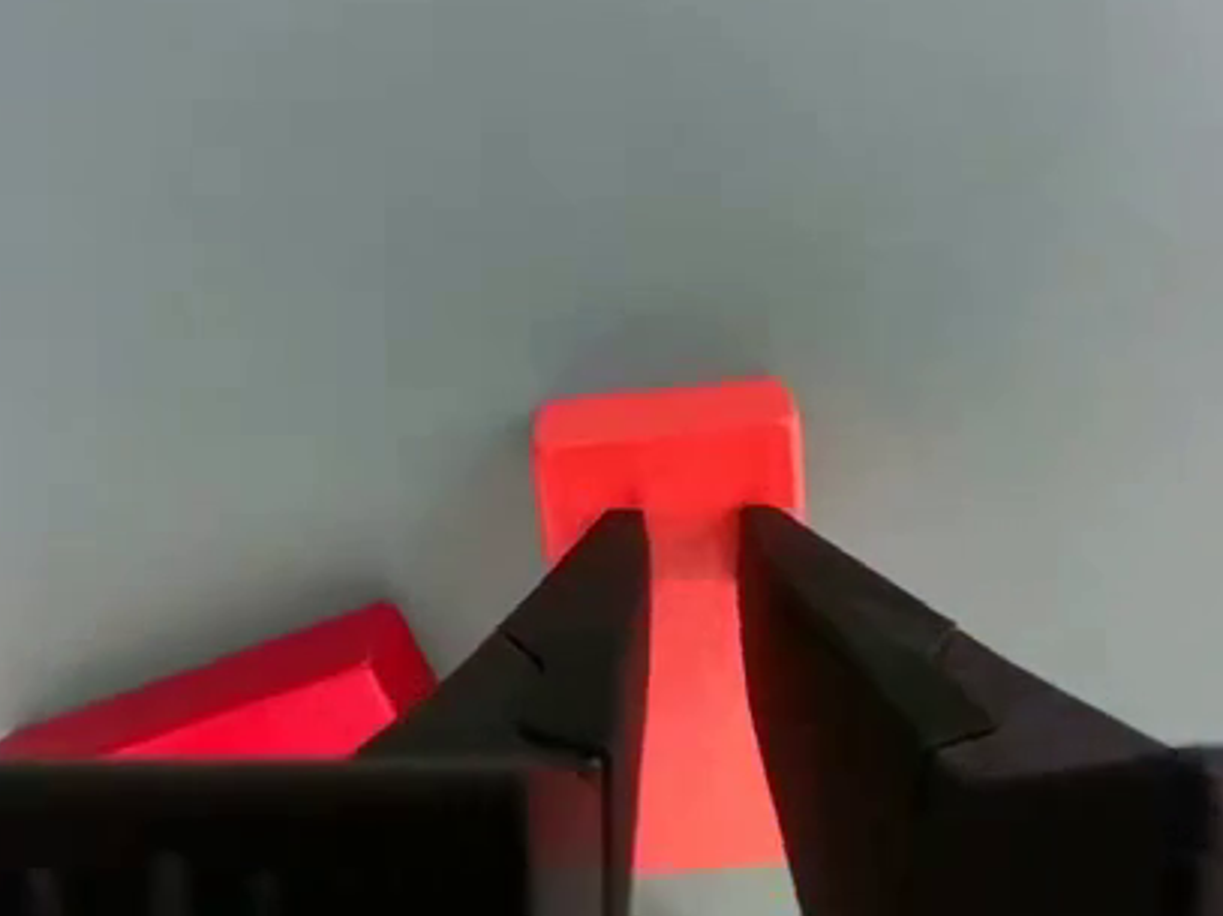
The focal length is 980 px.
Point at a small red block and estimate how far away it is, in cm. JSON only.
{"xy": [671, 448], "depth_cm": 9.8}
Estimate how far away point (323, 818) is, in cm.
3.4
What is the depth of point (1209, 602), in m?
0.120
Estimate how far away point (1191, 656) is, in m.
0.122
